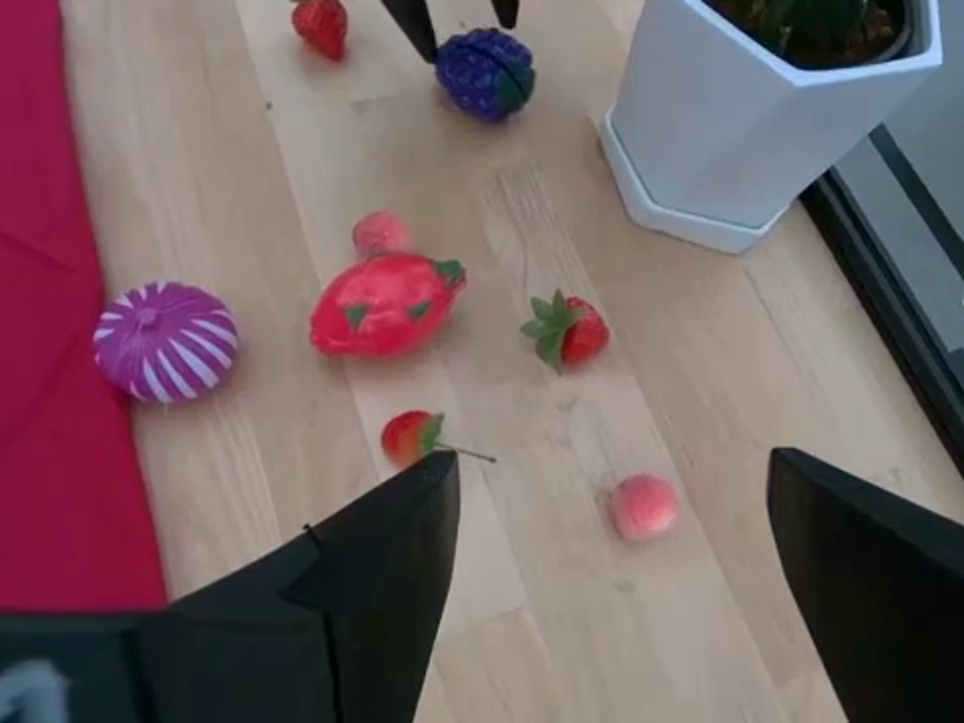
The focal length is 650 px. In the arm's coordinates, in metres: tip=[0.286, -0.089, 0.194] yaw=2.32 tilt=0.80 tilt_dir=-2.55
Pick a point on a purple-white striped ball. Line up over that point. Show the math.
Purple-white striped ball: at (165, 340)
Where the gripper would land: (500, 592)
Error right in the image ~ -0.148 m
Error up in the image ~ 0.093 m
Image right, in the arm's axes = (cos(yaw), sin(yaw)) = (cos(2.32), sin(2.32)) = (-0.681, 0.732)
Image up, in the arm's axes = (-sin(yaw), cos(yaw)) = (-0.732, -0.681)
Move = error right * image right + error up * image up = -0.148 * (-0.681, 0.732) + 0.093 * (-0.732, -0.681) = (0.033, -0.172) m
New position = tip + move = (0.286, -0.089) + (0.033, -0.172) = (0.319, -0.261) m
Distance to move = sqrt(0.033**2 + (-0.172)**2) = 0.175 m
Lined up before moving (within 0.02 m)? 0.175 >= 0.02, so no
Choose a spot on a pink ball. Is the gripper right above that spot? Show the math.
Pink ball: at (647, 505)
Where the gripper would land: (500, 592)
Error right in the image ~ 0.065 m
Error up in the image ~ 0.039 m
Image right, in the arm's axes = (cos(yaw), sin(yaw)) = (cos(2.32), sin(2.32)) = (-0.681, 0.732)
Image up, in the arm's axes = (-sin(yaw), cos(yaw)) = (-0.732, -0.681)
Move = error right * image right + error up * image up = 0.065 * (-0.681, 0.732) + 0.039 * (-0.732, -0.681) = (-0.073, 0.021) m
New position = tip + move = (0.286, -0.089) + (-0.073, 0.021) = (0.213, -0.068) m
Distance to move = sqrt((-0.073)**2 + 0.021**2) = 0.076 m
Lined up (within 0.02 m)? 0.076 >= 0.02, so no
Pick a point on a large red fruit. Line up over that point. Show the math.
Large red fruit: at (382, 310)
Where the gripper would land: (500, 592)
Error right in the image ~ -0.062 m
Error up in the image ~ 0.116 m
Image right, in the arm's axes = (cos(yaw), sin(yaw)) = (cos(2.32), sin(2.32)) = (-0.681, 0.732)
Image up, in the arm's axes = (-sin(yaw), cos(yaw)) = (-0.732, -0.681)
Move = error right * image right + error up * image up = -0.062 * (-0.681, 0.732) + 0.116 * (-0.732, -0.681) = (-0.043, -0.124) m
New position = tip + move = (0.286, -0.089) + (-0.043, -0.124) = (0.243, -0.213) m
Distance to move = sqrt((-0.043)**2 + (-0.124)**2) = 0.131 m
Lined up before moving (within 0.02 m)? 0.131 >= 0.02, so no
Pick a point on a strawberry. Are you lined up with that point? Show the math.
Strawberry: at (567, 328)
Where the gripper would land: (500, 592)
Error right in the image ~ 0.026 m
Error up in the image ~ 0.123 m
Image right, in the arm's axes = (cos(yaw), sin(yaw)) = (cos(2.32), sin(2.32)) = (-0.681, 0.732)
Image up, in the arm's axes = (-sin(yaw), cos(yaw)) = (-0.732, -0.681)
Move = error right * image right + error up * image up = 0.026 * (-0.681, 0.732) + 0.123 * (-0.732, -0.681) = (-0.108, -0.065) m
New position = tip + move = (0.286, -0.089) + (-0.108, -0.065) = (0.178, -0.154) m
Distance to move = sqrt((-0.108)**2 + (-0.065)**2) = 0.126 m
Lined up (within 0.02 m)? 0.126 >= 0.02, so no
